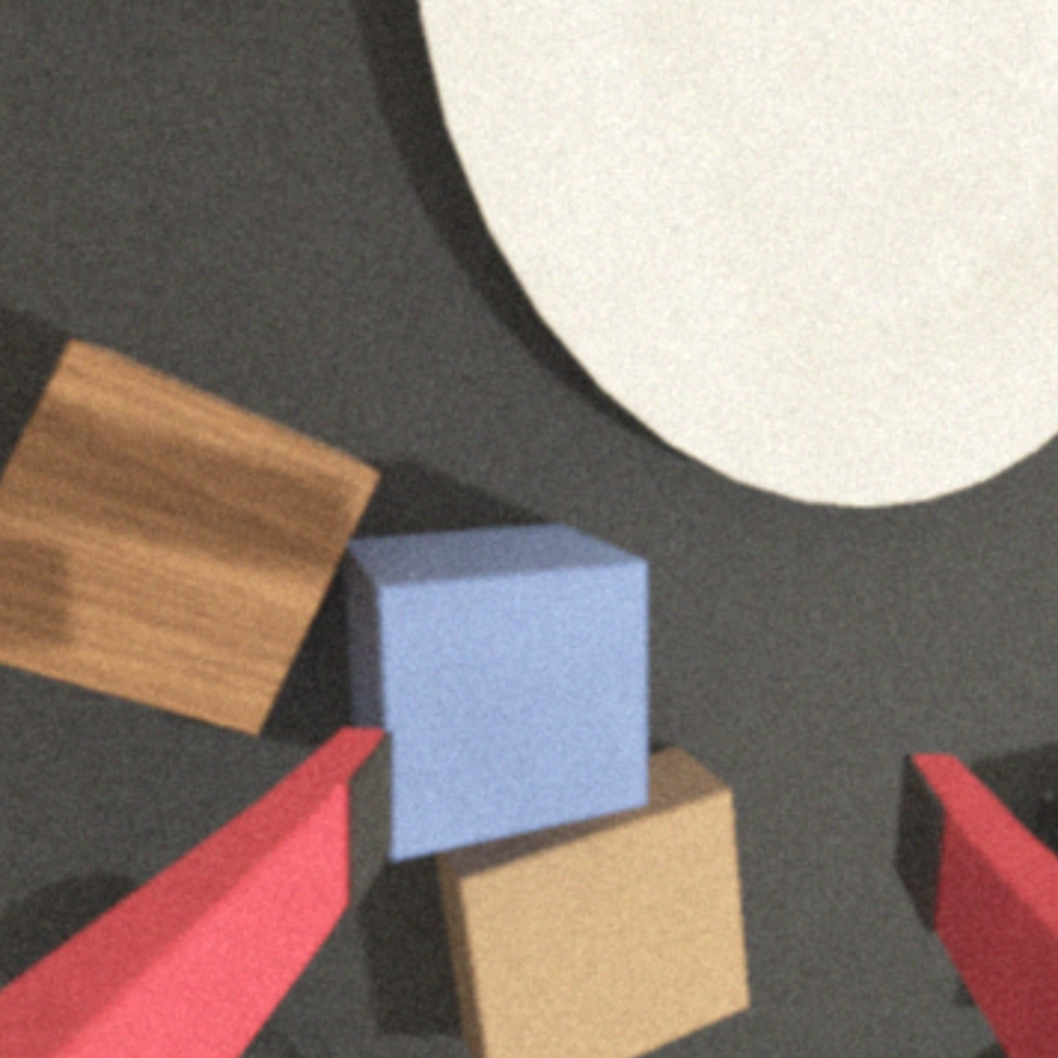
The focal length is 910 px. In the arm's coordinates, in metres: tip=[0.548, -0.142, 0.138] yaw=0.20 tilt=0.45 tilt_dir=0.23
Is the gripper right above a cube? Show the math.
Cube: pixel (500, 679)
Spot straight below the gripper: (508, 660)
Gap right in the image ≈ -0.001 m
Gap up in the image ≈ -0.003 m
Image right, in the arm's axes = (cos(yaw), sin(yaw)) = (cos(0.20), sin(0.20)) = (0.980, 0.199)
Image up, in the arm's axes = (-sin(yaw), cos(yaw)) = (-0.199, 0.980)
Move = gap right · image right + gap up · image up = -0.001 · (0.980, 0.199) + (-0.003) · (-0.199, 0.980) = (0.000, -0.003) m
New position = tip + move = (0.548, -0.142) + (0.000, -0.003) = (0.548, -0.145) m
Length of the move = √(0.000² + (-0.003)²) = 0.003 m
Lined up (within 0.02 m)? 0.003 < 0.02, so yes
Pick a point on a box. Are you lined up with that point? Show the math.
Box: pixel (595, 934)
Spot straight below the gripper: (508, 660)
Gap right in the image ≈ 0.032 m
Gap up in the image ≈ -0.081 m
Image right, in the arm's axes = (cos(yaw), sin(yaw)) = (cos(0.20), sin(0.20)) = (0.980, 0.199)
Image up, in the arm's axes = (-sin(yaw), cos(yaw)) = (-0.199, 0.980)
Move = gap right · image right + gap up · image up = 0.032 · (0.980, 0.199) + (-0.081) · (-0.199, 0.980) = (0.047, -0.073) m
New position = tip + move = (0.548, -0.142) + (0.047, -0.073) = (0.595, -0.215) m
Length of the move = √(0.047² + (-0.073)²) = 0.087 m
Lined up (within 0.02 m)? 0.087 ≥ 0.02, so no
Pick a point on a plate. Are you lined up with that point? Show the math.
Plate: pixel (827, 111)
Spot straight below the gripper: (508, 660)
Gap right in the image ≈ 0.105 m
Gap up in the image ≈ 0.138 m
Image right, in the arm's axes = (cos(yaw), sin(yaw)) = (cos(0.20), sin(0.20)) = (0.980, 0.199)
Image up, in the arm's axes = (-sin(yaw), cos(yaw)) = (-0.199, 0.980)
Move = gap right · image right + gap up · image up = 0.105 · (0.980, 0.199) + 0.138 · (-0.199, 0.980) = (0.075, 0.156) m
New position = tip + move = (0.548, -0.142) + (0.075, 0.156) = (0.623, 0.014) m
Length of the move = √(0.075² + 0.156²) = 0.173 m
Lined up (within 0.02 m)? 0.173 ≥ 0.02, so no
